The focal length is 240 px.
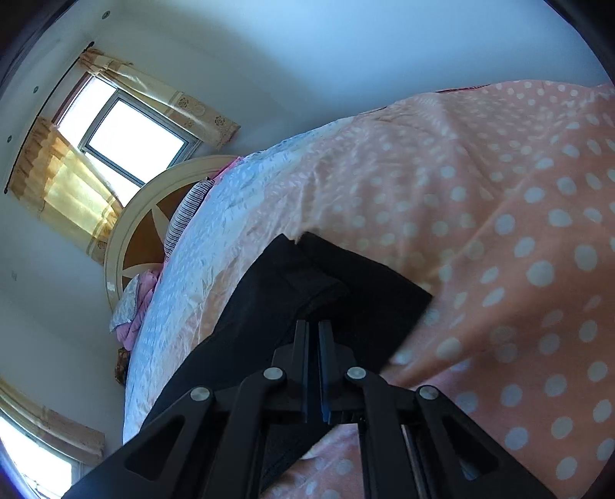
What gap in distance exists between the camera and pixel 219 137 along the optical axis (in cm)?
150.9

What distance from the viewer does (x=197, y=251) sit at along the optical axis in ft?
2.282

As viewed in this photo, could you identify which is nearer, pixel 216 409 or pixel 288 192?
pixel 216 409

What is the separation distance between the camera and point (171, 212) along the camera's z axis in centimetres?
157.5

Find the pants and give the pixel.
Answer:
(346, 291)

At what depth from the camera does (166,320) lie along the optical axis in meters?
0.620

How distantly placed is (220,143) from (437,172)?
5.992 ft

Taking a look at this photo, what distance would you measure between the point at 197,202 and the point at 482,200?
1.556 meters

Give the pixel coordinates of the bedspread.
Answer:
(499, 191)

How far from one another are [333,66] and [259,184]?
1120mm

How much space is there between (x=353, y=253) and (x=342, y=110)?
63.93 inches

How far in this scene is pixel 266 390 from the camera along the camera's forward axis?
2.65 inches

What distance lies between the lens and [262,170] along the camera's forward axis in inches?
21.80

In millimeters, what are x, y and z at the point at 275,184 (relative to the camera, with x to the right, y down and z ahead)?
(-61, -138, 391)

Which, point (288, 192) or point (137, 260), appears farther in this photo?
point (137, 260)

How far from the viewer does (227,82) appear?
1427 millimetres

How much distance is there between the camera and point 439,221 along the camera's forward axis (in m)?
0.123

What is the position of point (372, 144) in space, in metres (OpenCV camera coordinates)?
(0.068, -0.131, 0.230)

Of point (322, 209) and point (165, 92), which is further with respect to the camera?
point (165, 92)
